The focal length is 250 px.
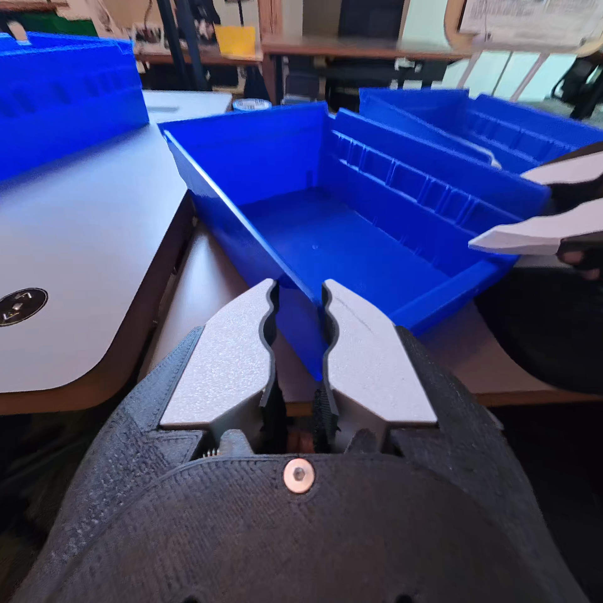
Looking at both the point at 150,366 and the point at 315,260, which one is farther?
the point at 315,260

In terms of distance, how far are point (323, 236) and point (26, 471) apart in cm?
71.1

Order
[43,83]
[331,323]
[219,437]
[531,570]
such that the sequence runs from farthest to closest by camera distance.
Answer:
1. [43,83]
2. [331,323]
3. [219,437]
4. [531,570]

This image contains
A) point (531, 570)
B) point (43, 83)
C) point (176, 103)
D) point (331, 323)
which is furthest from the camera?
point (176, 103)

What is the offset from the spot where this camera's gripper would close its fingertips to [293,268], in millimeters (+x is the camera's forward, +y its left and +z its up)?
(124, 7, 26)

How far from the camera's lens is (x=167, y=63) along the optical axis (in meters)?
1.484

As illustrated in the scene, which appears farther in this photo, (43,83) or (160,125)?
(43,83)

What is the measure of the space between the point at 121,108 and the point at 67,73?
0.273 feet

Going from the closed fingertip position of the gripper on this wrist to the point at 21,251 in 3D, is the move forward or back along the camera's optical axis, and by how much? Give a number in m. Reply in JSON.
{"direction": "forward", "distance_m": 0.073}

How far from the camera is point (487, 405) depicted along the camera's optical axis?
0.656ft

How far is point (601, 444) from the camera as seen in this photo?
0.219m

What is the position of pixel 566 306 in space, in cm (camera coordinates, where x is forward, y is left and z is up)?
(22.4, -23.5, -0.4)

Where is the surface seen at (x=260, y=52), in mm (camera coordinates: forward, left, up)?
(1430, 230, 1407)

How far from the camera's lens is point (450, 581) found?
3.8 cm

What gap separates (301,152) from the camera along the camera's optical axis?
1.132 feet

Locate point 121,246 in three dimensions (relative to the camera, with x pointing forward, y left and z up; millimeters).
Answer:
(225, 160, 49)

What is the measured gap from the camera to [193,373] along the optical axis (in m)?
0.076

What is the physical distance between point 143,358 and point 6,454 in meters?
0.326

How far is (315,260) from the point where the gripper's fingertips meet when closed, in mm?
138

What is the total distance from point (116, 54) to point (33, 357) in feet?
1.523

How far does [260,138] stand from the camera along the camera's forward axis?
12.15 inches

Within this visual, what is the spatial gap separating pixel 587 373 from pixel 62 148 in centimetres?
61.5

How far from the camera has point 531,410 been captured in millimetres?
224

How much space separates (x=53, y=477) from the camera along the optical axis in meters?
0.567

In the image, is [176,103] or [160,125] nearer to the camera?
[160,125]

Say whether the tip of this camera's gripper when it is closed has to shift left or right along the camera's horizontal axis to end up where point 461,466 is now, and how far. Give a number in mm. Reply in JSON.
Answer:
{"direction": "right", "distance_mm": 35}

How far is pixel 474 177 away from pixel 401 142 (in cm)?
8.4
